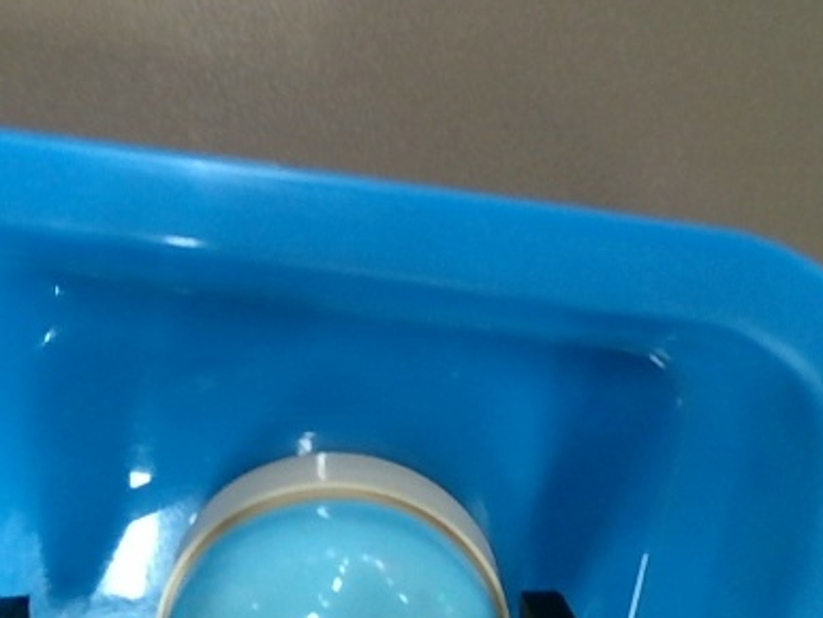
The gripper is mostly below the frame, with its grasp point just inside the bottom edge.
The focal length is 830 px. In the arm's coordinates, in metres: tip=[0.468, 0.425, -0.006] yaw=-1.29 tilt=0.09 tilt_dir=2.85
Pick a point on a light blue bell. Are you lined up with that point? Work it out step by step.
Light blue bell: at (336, 614)
Going straight down, the gripper lands at: (275, 608)
Error right in the image ≈ 0.014 m
Error up in the image ≈ 0.023 m
Image right, in the arm's axes = (cos(yaw), sin(yaw)) = (cos(-1.29), sin(-1.29)) = (0.277, -0.961)
Image up, in the arm's axes = (-sin(yaw), cos(yaw)) = (0.961, 0.277)
Move = error right · image right + error up · image up = 0.014 · (0.277, -0.961) + 0.023 · (0.961, 0.277) = (0.026, -0.007) m
Goal = tip + move = (0.468, 0.425) + (0.026, -0.007) = (0.494, 0.418) m
Distance to move = √(0.026² + (-0.007)²) = 0.027 m
Lined up (within 0.02 m)? 0.027 ≥ 0.02, so no
